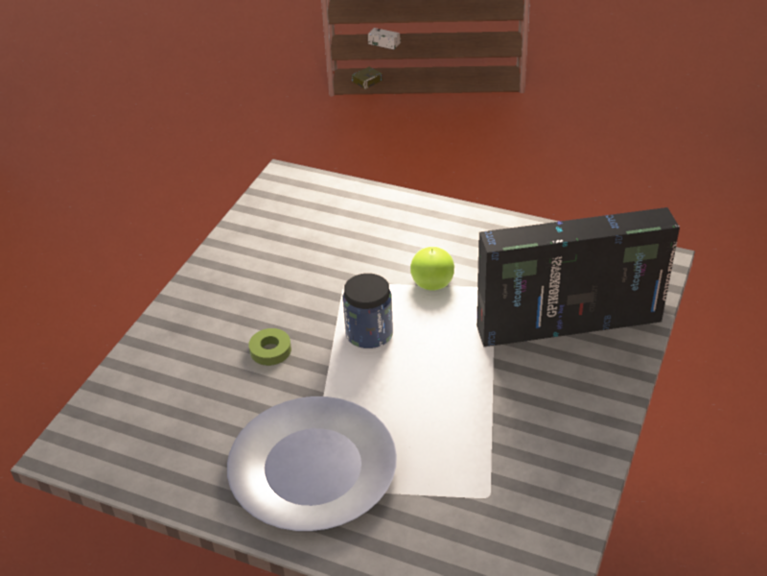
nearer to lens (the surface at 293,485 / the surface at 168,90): surface at 293,485
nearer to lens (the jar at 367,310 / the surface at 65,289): jar at 367,310
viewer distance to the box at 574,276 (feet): 5.5
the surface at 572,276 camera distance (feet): 5.5
